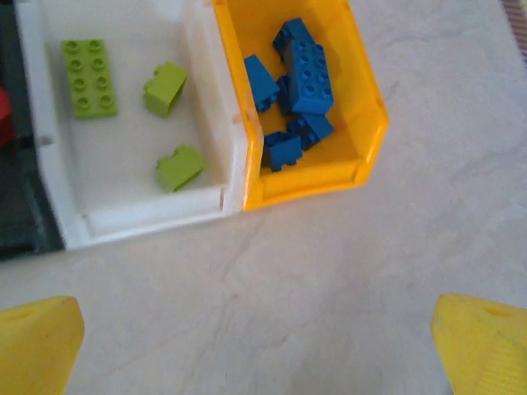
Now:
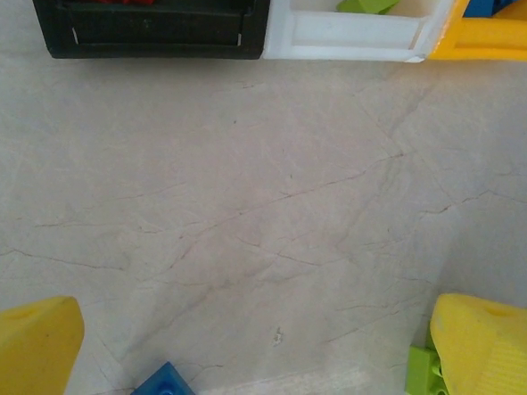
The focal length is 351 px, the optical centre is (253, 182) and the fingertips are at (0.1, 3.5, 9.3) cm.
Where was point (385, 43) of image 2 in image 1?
[192, 211]
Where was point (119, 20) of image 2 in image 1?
out of view
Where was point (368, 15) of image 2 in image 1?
[166, 195]
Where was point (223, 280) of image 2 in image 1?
out of view
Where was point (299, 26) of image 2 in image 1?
[95, 221]
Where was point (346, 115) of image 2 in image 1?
[175, 270]
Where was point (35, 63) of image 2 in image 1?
out of view
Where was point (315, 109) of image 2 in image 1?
[142, 271]
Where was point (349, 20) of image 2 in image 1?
[147, 204]
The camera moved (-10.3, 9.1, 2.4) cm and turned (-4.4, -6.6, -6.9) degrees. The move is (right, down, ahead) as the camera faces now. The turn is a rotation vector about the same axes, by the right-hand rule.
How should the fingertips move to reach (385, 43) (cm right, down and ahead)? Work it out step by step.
Match in image 1: (192, 211)
Lens distortion: small
Without the rotation = (192, 211) rotated by (4.4, 6.6, 6.9) degrees = (232, 179)
Parallax in x = 232 - 385 = -153 px
Pixels from centre = 232 - 253 = -21 px
Depth = (focal length · move right - pixels from centre · move ahead) / parallax = (351 · (-10.3) - (-21) · 2.4) / (-153) = (-3615.3 - (-50.4)) / (-153) = -3564.9 / (-153) = 23.3 cm
Right of the camera ≈ 8.9 cm
Down from the camera ≈ -9.3 cm
Offset = (right, down, depth) - fingertips = (8.9, -9.3, 23.3) - (0.1, 3.5, 9.3) = (8.8, -12.8, 14.0) cm
Between the fingers? no
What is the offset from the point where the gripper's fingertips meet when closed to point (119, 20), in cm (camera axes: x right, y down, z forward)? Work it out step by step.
Match in image 1: out of view, so can't triangulate
Depth by eye ≈ 18.6 cm
Right of the camera = (x - centre x) · depth / focal length = (119 - 253) · 18.6 / 351 = -7.1 cm
Down from the camera = (y - centre y) · depth / focal length = (20 - 182) · 18.6 / 351 = -8.6 cm
Offset = (right, down, depth) - fingertips = (-7.1, -8.6, 18.6) - (0.1, 3.5, 9.3) = (-7.2, -12.1, 9.3) cm
Between the fingers? no
